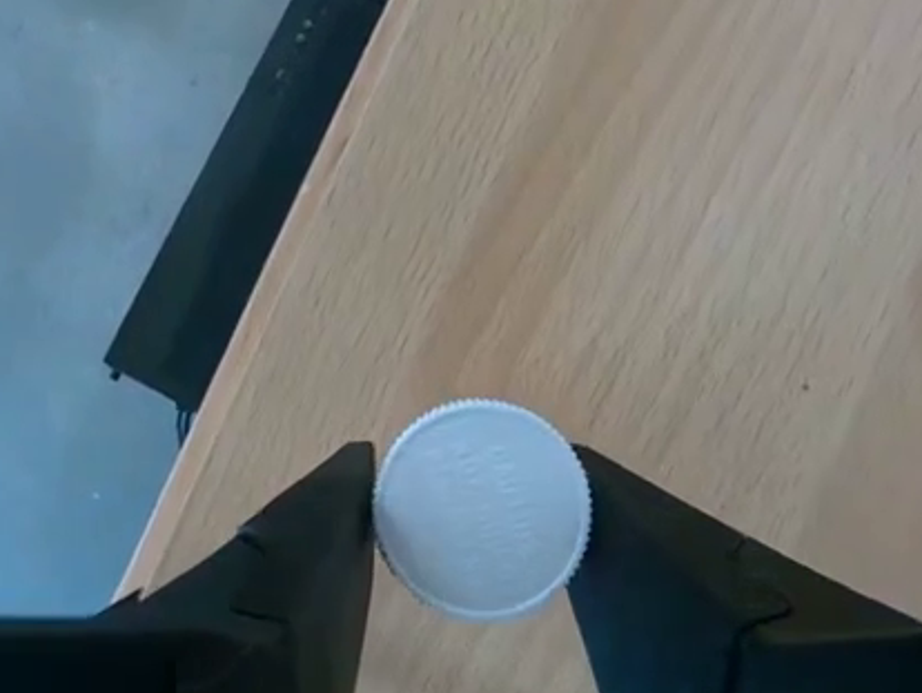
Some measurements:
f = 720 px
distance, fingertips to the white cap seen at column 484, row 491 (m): 0.025
